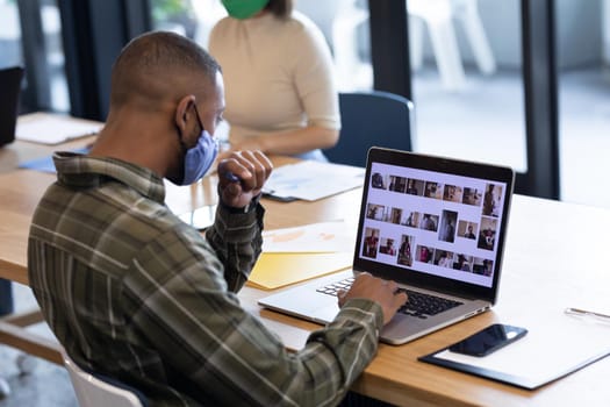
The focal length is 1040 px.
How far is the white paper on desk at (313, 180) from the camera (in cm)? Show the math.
Edges: (267, 180), (364, 180)
Actual size across the line of sight ≈ 25.0 cm
Size in the image = 364 − 267 = 97 px
Distance = focal length × actual size / size in the image = 1040 × 25.0 / 97 = 268.0 cm
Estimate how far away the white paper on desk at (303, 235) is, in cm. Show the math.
Edges: (263, 237), (356, 236)
Actual size across the line of sight ≈ 20.0 cm
Size in the image = √((356 − 263)² + (237 − 236)²) = 93 px
Distance = focal length × actual size / size in the image = 1040 × 20.0 / 93 = 223.7 cm
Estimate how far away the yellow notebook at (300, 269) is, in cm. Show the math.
Edges: (254, 267), (351, 267)
Actual size across the line of sight ≈ 19.2 cm
Size in the image = 351 − 254 = 97 px
Distance = focal length × actual size / size in the image = 1040 × 19.2 / 97 = 205.9 cm
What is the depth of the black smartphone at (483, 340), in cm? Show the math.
Edges: (448, 349), (527, 331)
Actual size across the line of sight ≈ 13.0 cm
Size in the image = √((527 − 448)² + (349 − 331)²) = 81 px
Distance = focal length × actual size / size in the image = 1040 × 13.0 / 81 = 166.9 cm
